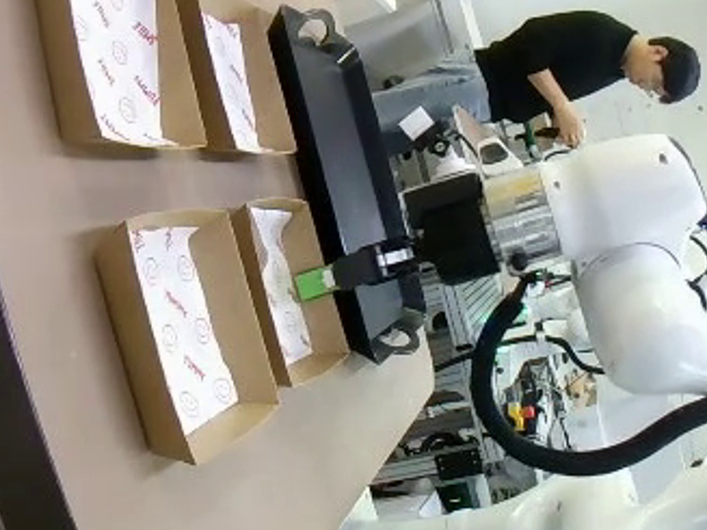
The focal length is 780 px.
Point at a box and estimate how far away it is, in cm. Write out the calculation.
Location: (215, 254)
Edge pixels: (155, 214), (220, 448)
Size in the image = √((220 − 155)² + (448 − 214)²) = 243 px
Real size ≈ 15.4 cm
Distance = focal length × real size / size in the image = 780 × 15.4 / 243 = 49.4 cm
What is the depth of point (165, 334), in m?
0.475
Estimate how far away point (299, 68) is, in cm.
81.4
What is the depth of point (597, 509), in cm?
94.5
